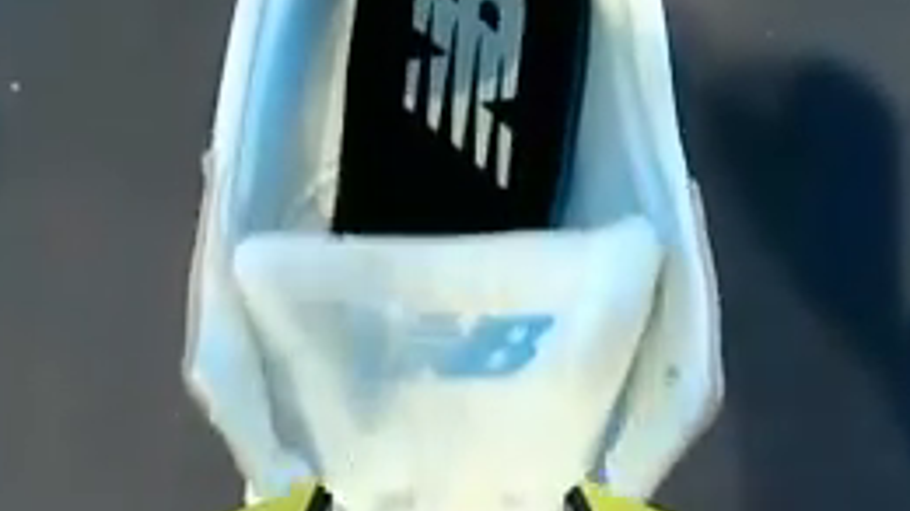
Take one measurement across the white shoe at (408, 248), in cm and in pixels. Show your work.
True size ≈ 8.8 cm
Opposite edges: (197, 248), (705, 248)
Apparent size = 705 - 197 = 508 px
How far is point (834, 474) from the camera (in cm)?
22.7
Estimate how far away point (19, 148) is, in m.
0.231
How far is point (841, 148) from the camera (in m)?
0.216
